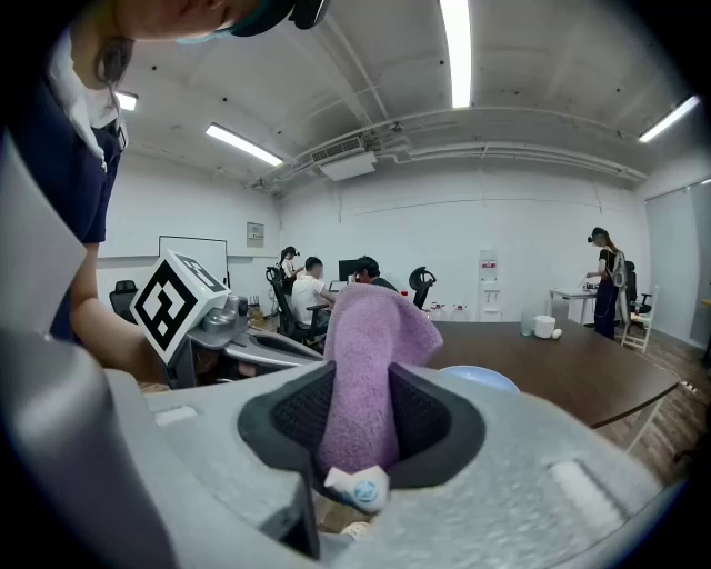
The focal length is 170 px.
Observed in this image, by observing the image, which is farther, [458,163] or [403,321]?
[458,163]

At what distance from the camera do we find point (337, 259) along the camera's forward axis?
347.9 cm

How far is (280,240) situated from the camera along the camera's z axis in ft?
13.505

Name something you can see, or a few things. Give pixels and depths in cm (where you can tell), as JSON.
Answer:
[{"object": "small white tag", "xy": [358, 490]}, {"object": "fluffy purple cloth", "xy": [372, 335], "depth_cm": 10.4}]

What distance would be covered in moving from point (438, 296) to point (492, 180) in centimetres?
232.0

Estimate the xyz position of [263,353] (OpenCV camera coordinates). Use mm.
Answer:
(-81, 64, 128)

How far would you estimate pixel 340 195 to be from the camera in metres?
3.421

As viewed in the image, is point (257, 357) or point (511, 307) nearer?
point (257, 357)

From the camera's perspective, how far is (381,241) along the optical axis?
10.203ft

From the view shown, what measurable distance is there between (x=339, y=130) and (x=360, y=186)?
1.175m

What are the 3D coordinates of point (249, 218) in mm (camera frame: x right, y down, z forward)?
(-2488, -1415, 3342)

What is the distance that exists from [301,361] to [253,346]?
0.153 ft

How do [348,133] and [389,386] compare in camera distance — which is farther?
[348,133]

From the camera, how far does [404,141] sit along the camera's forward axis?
7.454ft

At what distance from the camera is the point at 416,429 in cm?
6.7

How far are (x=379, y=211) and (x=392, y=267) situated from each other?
3.654 feet

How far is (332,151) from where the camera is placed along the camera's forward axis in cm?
239.1

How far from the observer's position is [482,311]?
237.6 centimetres
